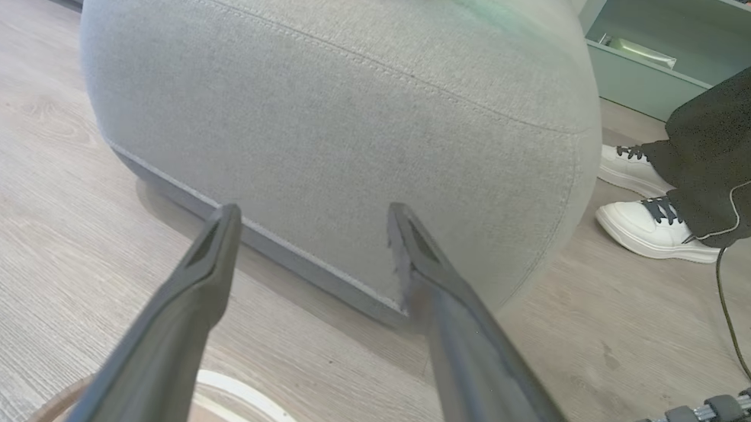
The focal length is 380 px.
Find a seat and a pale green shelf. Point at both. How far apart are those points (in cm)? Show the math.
Seat: at (335, 98), depth ≈ 30.7 cm
Pale green shelf: at (662, 52), depth ≈ 136.8 cm
Gap across the image ≈ 134.0 cm
Depth gap = 136.8 - 30.7 = 106.1 cm
Distance = √(gap across the image² + depth gap²) = √(134.0² + 106.1²) = 170.9 cm
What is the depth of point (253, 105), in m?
0.340
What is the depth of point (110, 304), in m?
0.437
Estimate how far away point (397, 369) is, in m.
0.455
